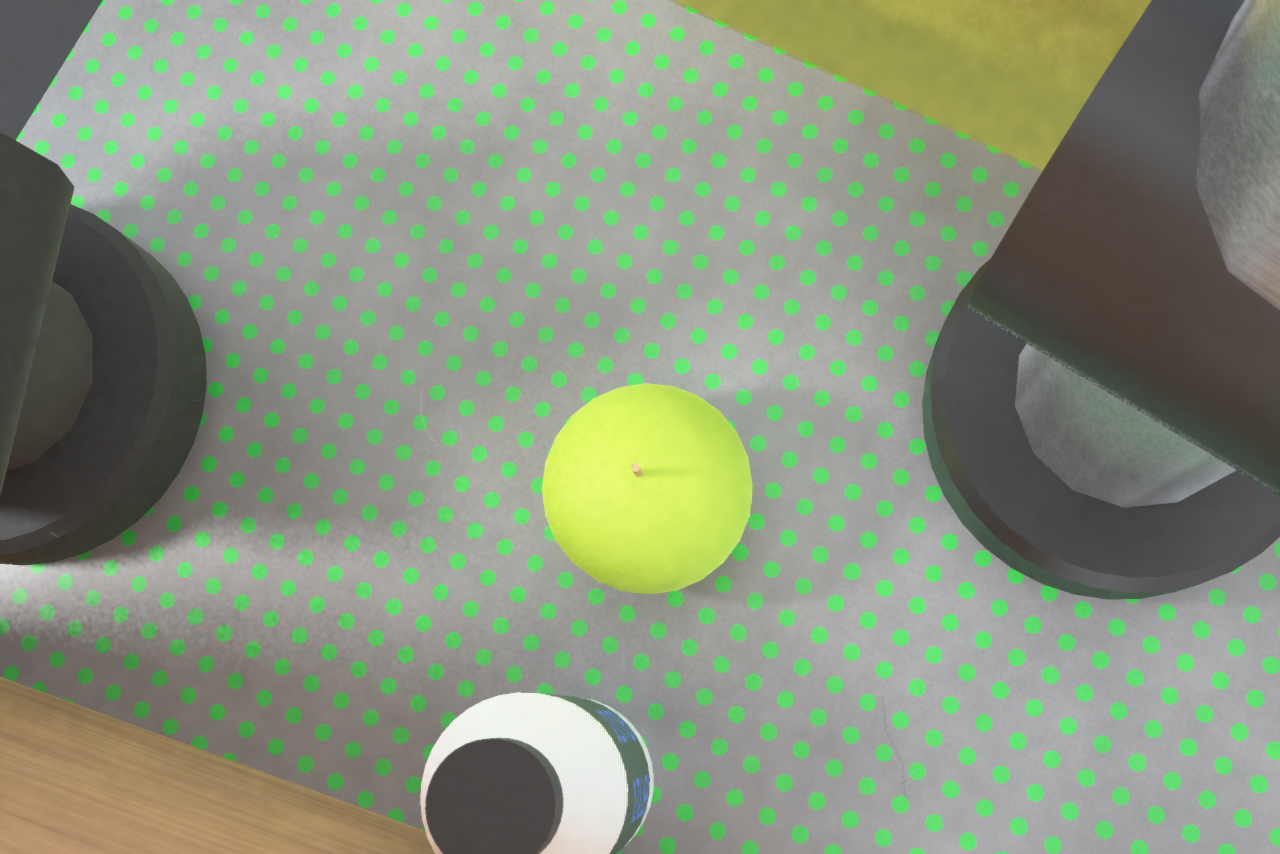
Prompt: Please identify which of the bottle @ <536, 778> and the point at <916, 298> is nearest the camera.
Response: the bottle @ <536, 778>

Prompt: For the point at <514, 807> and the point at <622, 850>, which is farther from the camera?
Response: the point at <622, 850>

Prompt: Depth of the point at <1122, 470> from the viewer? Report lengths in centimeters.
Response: 39.6 cm

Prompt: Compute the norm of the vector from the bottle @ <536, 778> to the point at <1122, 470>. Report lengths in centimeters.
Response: 17.4 cm

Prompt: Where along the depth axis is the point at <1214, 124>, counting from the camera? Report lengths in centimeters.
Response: 26.1 cm

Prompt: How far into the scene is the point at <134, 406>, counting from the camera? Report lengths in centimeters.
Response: 47.3 cm

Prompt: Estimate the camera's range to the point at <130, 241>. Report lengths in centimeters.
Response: 49.2 cm

